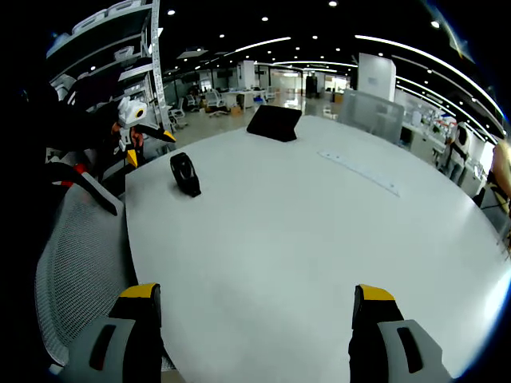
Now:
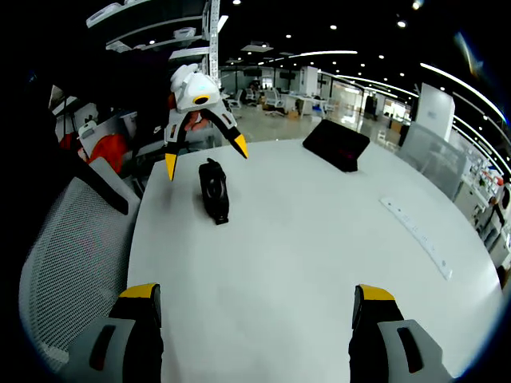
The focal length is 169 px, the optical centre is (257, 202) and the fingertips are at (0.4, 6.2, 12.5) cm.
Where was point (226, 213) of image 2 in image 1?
[198, 188]
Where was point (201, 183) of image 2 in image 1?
[173, 170]
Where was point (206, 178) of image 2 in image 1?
[177, 163]
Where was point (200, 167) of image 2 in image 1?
[171, 158]
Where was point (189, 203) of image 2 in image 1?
[167, 191]
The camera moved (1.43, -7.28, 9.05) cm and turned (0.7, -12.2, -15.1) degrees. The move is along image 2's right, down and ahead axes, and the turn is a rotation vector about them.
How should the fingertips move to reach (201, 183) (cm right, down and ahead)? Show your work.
Match in image 1: (173, 170)
Lens distortion: too large to triangulate
Depth by eye ≈ 31.2 cm
Right of the camera ≈ -10.7 cm
Down from the camera ≈ -3.8 cm
From the fingertips = (right, down, depth) − fingertips = (-10.7, -3.8, 31.2) − (0.4, 6.2, 12.5) = (-11.1, -10.0, 18.7) cm
Would closing now pinch that exact spot? no
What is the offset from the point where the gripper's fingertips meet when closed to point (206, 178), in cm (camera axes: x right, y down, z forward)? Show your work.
Match in image 1: (177, 163)
Lens distortion: too large to triangulate
Depth by eye ≈ 30.1 cm
Right of the camera ≈ -9.4 cm
Down from the camera ≈ -4.6 cm
From the fingertips = (right, down, depth) − fingertips = (-9.4, -4.6, 30.1) − (0.4, 6.2, 12.5) = (-9.8, -10.8, 17.6) cm
Would closing now pinch that exact spot? no
